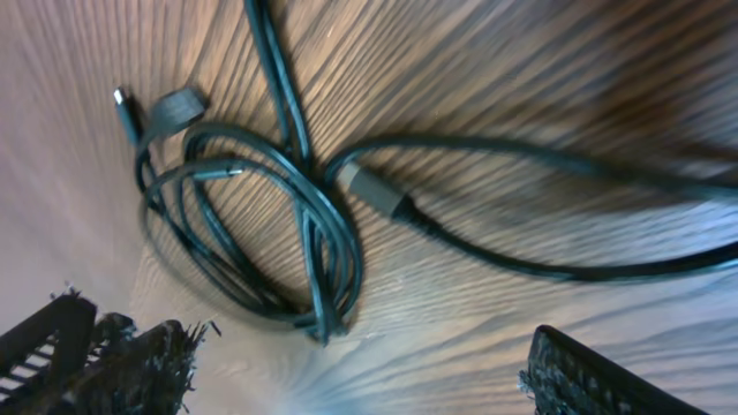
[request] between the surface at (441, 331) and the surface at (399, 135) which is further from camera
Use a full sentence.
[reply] Of the surface at (441, 331) and the surface at (399, 135), the more distant from the viewpoint is the surface at (441, 331).
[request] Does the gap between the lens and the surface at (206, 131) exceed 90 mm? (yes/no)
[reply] yes
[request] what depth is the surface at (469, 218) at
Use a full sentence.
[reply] The depth of the surface at (469, 218) is 127 mm.
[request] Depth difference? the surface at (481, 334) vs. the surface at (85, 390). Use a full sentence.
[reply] Relative to the camera, the surface at (481, 334) is deeper than the surface at (85, 390) by 100 mm.
